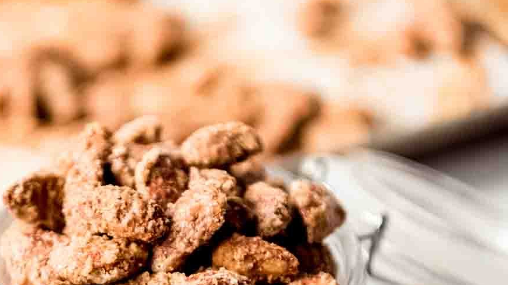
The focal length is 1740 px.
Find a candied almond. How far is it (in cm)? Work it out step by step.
Position in the image: (116, 213)
Edges: (65, 205), (168, 222)
Span in the image = √((168 - 65)² + (222 - 205)²) = 104 px
True span ≈ 2.6 cm
Distance = focal length · true span / span in the image = 1740 · 2.6 / 104 = 43.5 cm
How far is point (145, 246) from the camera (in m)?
0.435
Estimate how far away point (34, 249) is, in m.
0.446
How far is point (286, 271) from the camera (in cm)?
43.8
